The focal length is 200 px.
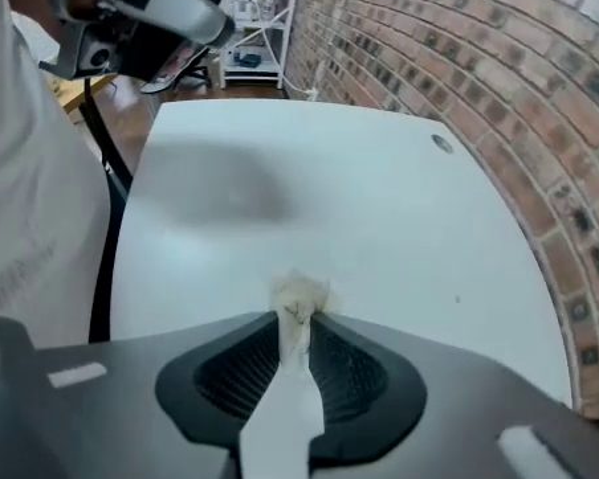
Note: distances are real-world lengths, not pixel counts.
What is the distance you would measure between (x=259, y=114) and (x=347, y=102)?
0.729m

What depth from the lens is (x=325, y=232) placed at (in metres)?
0.189

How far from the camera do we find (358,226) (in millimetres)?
200

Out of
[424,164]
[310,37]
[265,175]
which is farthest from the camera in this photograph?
[310,37]

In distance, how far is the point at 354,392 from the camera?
0.072 m

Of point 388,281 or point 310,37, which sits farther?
point 310,37

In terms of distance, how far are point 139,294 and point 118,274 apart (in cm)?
2.8

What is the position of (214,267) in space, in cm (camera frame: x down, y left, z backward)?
(2.4, 6.9, -15.5)

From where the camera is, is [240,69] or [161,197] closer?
[161,197]

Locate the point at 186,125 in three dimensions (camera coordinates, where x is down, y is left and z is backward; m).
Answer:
(-0.149, 0.151, -0.215)

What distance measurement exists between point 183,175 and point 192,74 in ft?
6.902

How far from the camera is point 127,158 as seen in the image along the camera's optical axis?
3.455ft

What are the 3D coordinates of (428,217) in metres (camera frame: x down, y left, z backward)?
(-0.025, -0.164, -0.228)

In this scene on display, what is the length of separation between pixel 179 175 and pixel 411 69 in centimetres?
67.5

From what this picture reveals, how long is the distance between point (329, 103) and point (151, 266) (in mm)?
355

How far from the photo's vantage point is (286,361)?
11.0cm

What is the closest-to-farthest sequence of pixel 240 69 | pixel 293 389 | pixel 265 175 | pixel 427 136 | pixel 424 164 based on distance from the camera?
1. pixel 293 389
2. pixel 265 175
3. pixel 424 164
4. pixel 427 136
5. pixel 240 69

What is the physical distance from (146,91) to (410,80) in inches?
63.58

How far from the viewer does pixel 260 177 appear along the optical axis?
0.662ft

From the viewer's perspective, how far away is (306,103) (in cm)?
28.8

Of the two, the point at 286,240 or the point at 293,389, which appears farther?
the point at 286,240

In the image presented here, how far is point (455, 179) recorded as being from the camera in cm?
28.4

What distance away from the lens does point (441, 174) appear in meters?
0.281
